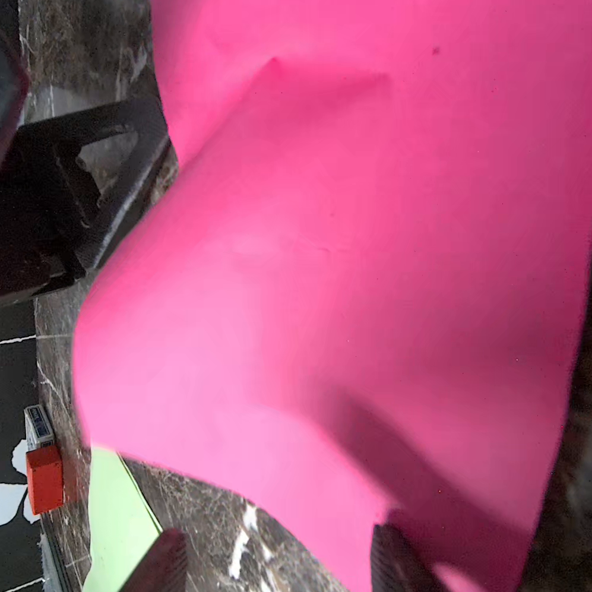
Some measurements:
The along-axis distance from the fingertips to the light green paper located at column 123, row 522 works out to 4.4 in.
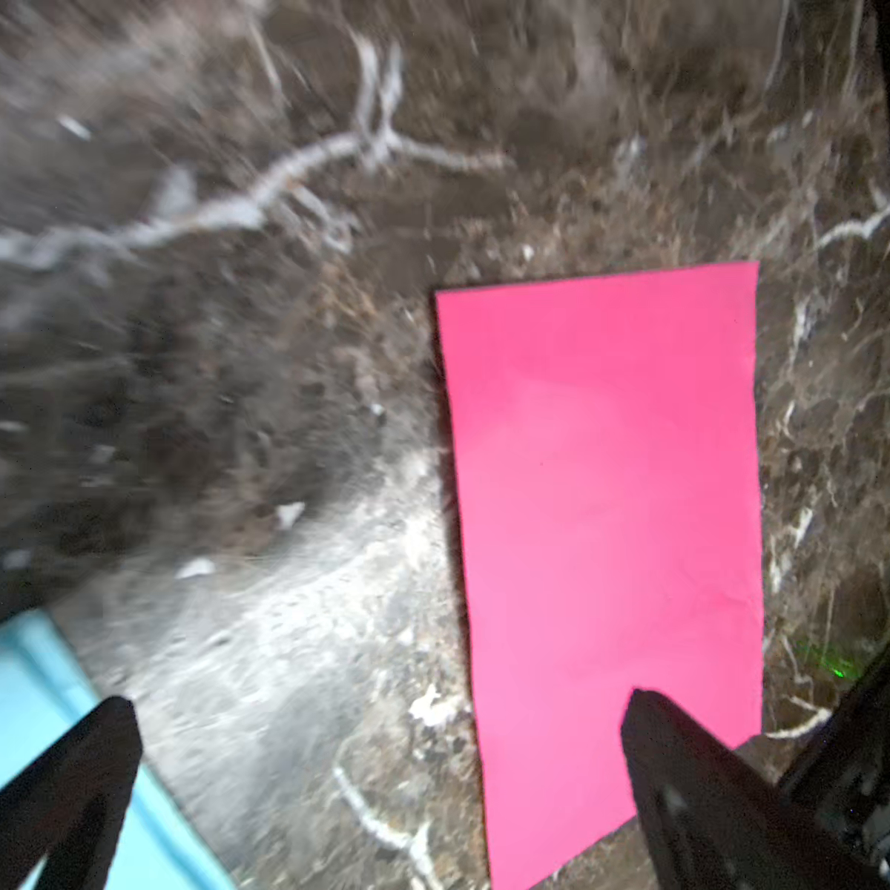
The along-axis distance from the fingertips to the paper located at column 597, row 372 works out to 4.4 in.
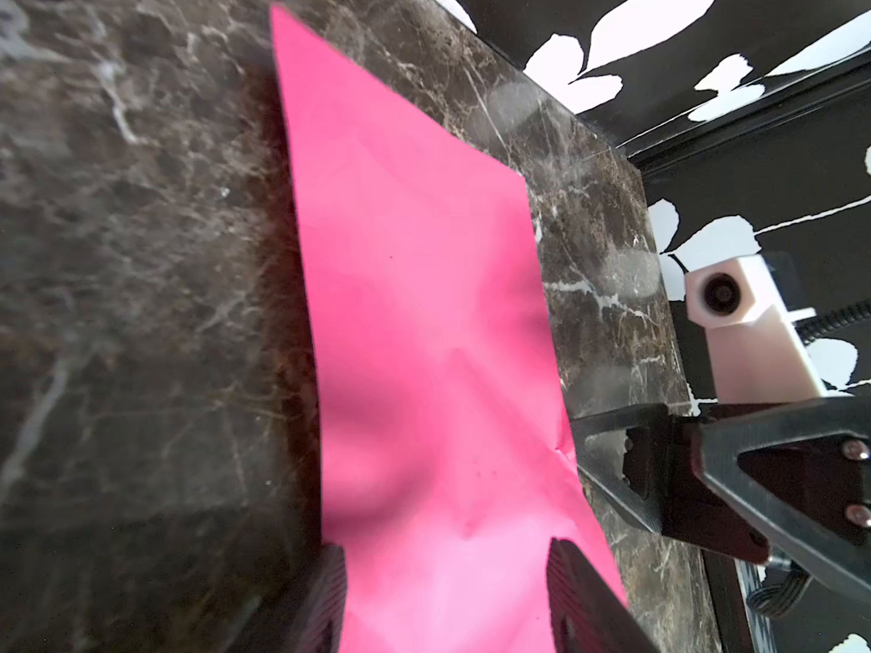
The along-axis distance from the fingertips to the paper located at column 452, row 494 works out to 1.2 in.
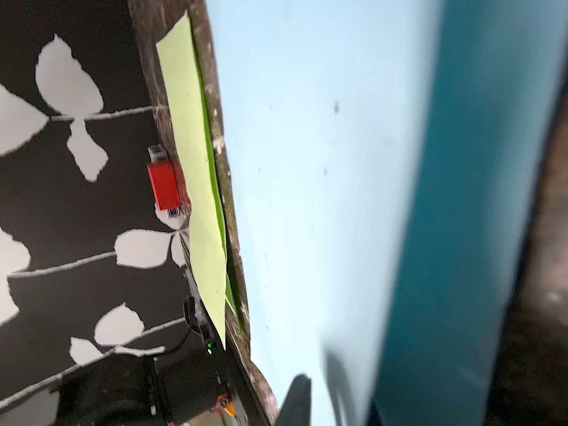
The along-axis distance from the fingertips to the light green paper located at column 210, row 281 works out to 5.9 in.
